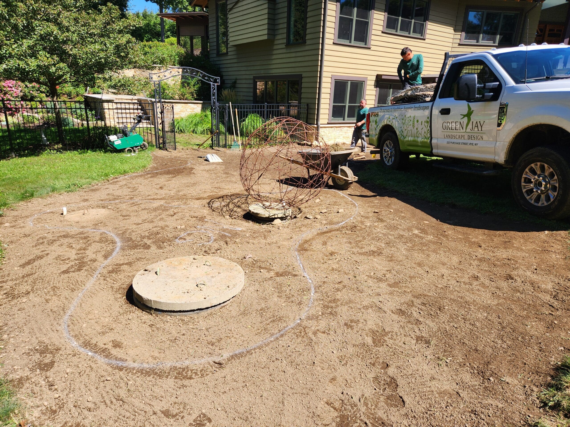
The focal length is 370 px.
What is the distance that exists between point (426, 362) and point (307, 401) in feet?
3.39

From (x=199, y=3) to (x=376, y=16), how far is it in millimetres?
12549

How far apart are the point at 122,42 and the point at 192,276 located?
10063 millimetres

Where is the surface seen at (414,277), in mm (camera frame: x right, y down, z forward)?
(1499, 736, 4258)

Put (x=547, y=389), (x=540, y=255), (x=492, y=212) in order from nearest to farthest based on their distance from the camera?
1. (x=547, y=389)
2. (x=540, y=255)
3. (x=492, y=212)

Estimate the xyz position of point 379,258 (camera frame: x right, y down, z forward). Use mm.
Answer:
(1222, 578, 4781)

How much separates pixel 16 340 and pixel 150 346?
1.19 metres

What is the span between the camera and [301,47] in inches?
557

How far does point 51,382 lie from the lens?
278 cm

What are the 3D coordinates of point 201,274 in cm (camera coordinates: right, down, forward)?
(-95, 70, 419)

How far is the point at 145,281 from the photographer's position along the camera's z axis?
157 inches

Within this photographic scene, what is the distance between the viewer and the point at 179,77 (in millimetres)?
20094

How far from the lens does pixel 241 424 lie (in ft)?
8.07

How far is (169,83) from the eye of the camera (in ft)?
64.2

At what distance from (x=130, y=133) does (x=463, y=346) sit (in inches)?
461

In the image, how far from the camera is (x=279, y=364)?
297 cm

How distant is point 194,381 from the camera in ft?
9.23

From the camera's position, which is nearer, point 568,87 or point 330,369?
point 330,369

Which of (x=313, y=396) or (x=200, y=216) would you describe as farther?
(x=200, y=216)

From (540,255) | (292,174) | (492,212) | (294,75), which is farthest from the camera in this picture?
(294,75)

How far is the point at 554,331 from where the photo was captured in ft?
10.6

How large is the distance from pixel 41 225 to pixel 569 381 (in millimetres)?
6795

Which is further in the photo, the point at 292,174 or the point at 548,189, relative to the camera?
the point at 292,174
